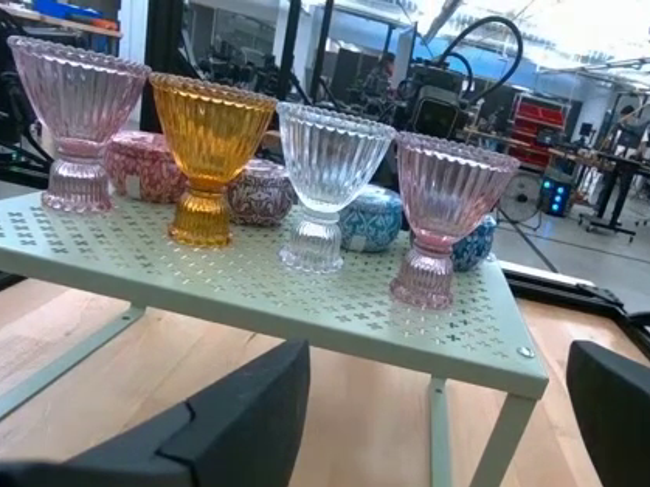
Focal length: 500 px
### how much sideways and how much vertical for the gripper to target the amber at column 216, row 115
Left 10.4 cm / up 4.4 cm.

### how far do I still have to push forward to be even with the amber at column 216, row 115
Around 17.6 cm.

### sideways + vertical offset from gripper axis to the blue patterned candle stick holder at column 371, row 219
Left 2.9 cm / down 2.8 cm.

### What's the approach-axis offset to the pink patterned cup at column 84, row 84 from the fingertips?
Around 19.9 cm.

